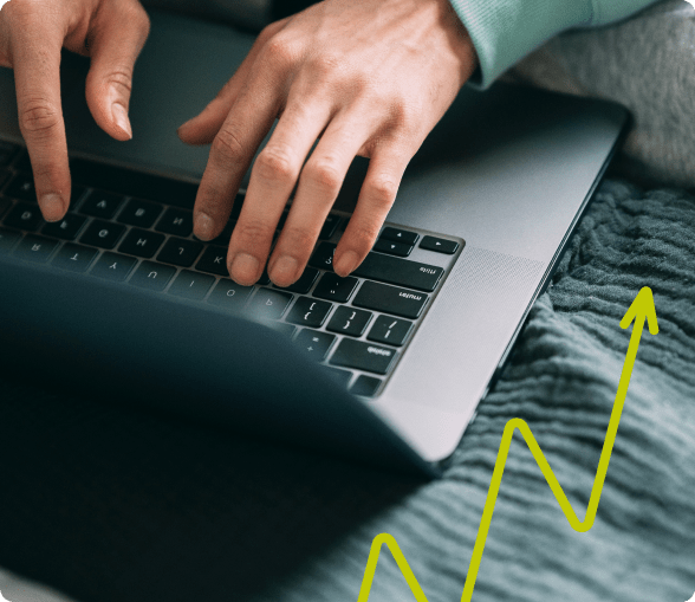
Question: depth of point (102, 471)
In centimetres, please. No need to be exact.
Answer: 38 cm.

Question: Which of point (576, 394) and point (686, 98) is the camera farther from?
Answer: Point (686, 98).

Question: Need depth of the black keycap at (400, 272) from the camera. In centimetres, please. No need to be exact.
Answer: 44 cm.

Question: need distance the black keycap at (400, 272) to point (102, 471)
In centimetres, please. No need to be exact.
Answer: 15 cm.

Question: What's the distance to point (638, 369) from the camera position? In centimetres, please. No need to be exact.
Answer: 39 cm.

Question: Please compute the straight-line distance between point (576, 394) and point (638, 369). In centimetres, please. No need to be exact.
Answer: 3 cm.

